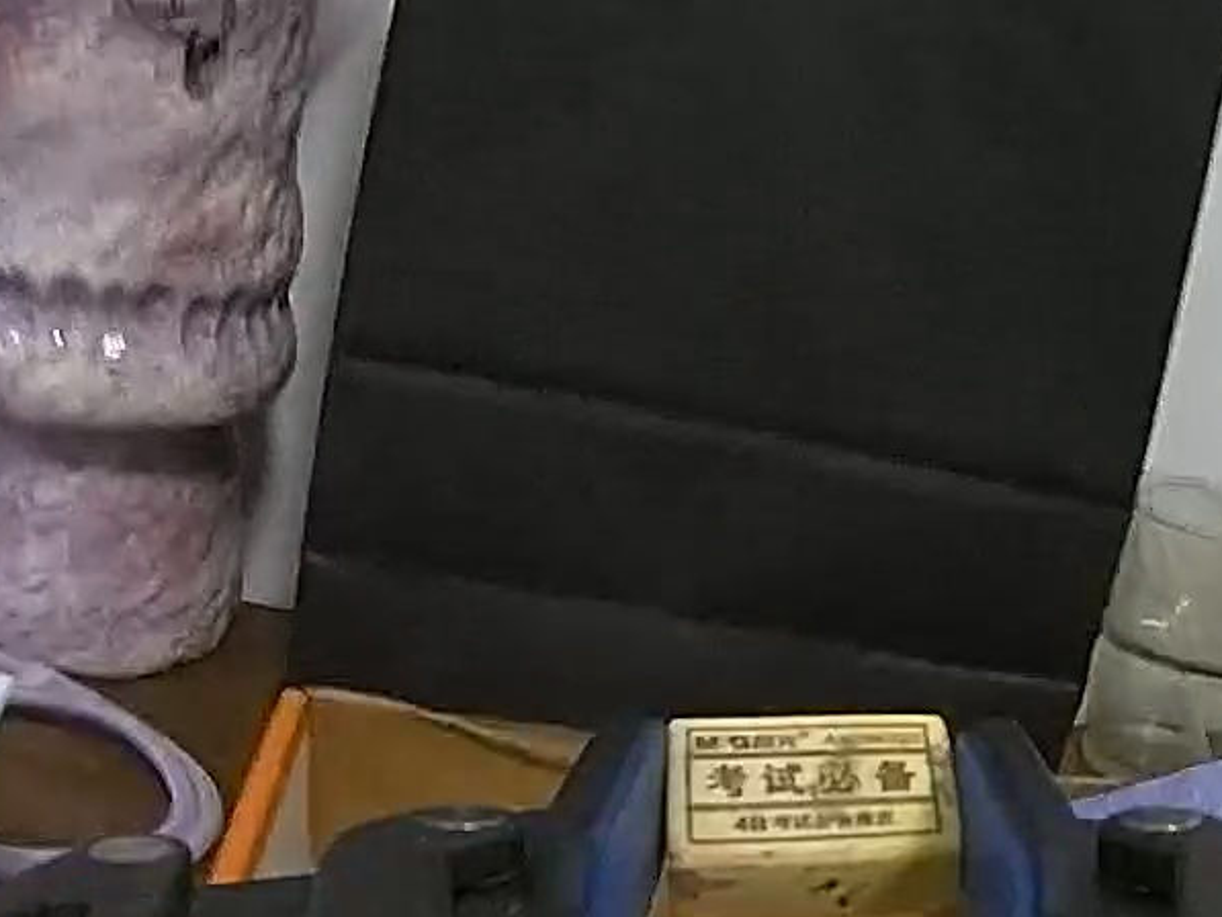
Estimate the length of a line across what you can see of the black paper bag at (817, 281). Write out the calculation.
True span ~ 24.6 cm
Endpoints: (359, 189), (1166, 352)
Span in pixels = sqrt((1166 - 359)**2 + (352 - 189)**2) = 823 px
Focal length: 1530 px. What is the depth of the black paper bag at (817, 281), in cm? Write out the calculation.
Distance from the camera = focal length * true span / span in pixels = 1530 * 24.6 / 823 = 45.7 cm
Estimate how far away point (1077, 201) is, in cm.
44.9
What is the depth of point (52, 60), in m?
0.402
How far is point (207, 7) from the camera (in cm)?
41.5
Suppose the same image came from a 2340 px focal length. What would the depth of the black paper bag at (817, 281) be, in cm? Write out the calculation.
Distance from the camera = focal length * true span / span in pixels = 2340 * 24.6 / 823 = 69.9 cm
